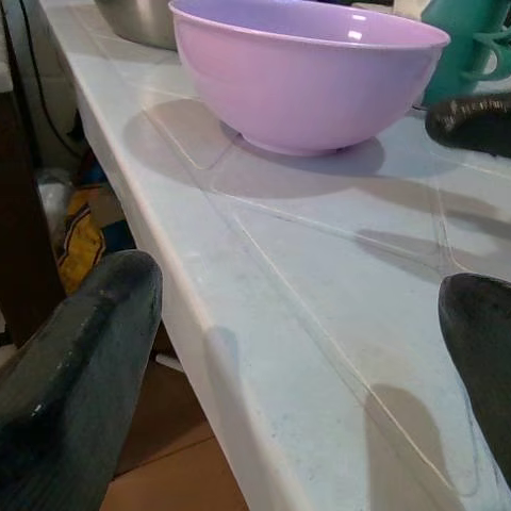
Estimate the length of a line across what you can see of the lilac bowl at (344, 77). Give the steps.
Real size ≈ 12.0 cm
Edges: (191, 77), (430, 77)
Size in the image = 430 - 191 = 239 px
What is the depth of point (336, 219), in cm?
18.9
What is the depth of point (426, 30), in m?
0.24
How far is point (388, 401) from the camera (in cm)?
11.7
